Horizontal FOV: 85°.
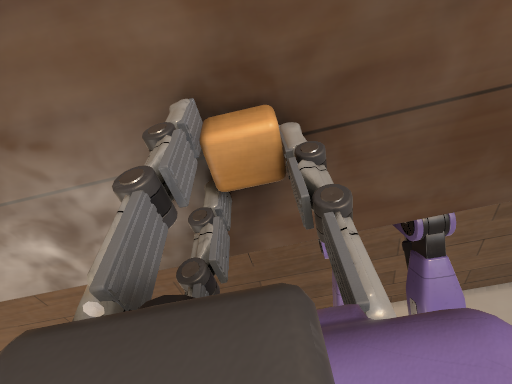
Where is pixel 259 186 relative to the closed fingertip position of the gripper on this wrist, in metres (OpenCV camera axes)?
(0.007, 0.010, 0.038)

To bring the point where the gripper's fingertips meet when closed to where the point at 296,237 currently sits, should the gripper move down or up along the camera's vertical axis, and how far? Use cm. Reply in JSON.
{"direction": "down", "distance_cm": 5.1}

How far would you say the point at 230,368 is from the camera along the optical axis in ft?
0.068

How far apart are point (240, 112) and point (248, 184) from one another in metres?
0.039

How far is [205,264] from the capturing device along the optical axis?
129 mm

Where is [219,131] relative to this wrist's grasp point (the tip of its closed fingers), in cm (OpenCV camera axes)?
(-1.4, -1.6, -1.7)

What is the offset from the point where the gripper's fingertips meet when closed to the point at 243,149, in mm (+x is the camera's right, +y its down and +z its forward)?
(-2, -7, -14)

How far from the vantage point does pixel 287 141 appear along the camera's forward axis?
14.4 centimetres

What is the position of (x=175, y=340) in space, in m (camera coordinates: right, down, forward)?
(-0.007, 0.012, 0.023)

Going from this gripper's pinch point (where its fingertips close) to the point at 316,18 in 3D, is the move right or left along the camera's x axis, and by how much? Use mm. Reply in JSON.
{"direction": "right", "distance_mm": 33}

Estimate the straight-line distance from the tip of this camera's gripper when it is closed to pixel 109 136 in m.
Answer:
0.083

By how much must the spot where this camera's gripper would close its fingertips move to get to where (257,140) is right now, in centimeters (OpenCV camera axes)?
(0.5, -1.1, -1.7)

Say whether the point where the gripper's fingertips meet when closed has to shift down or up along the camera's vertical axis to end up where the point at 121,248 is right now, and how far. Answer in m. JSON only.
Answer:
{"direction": "down", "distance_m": 0.028}

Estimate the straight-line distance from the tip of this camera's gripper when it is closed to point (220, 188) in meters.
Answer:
0.019

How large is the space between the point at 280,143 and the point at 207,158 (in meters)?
0.038

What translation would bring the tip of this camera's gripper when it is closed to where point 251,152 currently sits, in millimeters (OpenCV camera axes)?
(2, -6, -13)

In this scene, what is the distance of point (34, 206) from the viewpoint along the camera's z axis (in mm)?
191

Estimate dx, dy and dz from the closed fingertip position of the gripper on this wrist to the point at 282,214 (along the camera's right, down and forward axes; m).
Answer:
(0.024, 0.031, 0.056)

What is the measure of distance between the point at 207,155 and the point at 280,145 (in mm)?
37

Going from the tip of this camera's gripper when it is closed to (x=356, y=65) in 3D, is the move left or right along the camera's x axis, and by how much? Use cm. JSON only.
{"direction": "right", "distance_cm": 5.7}
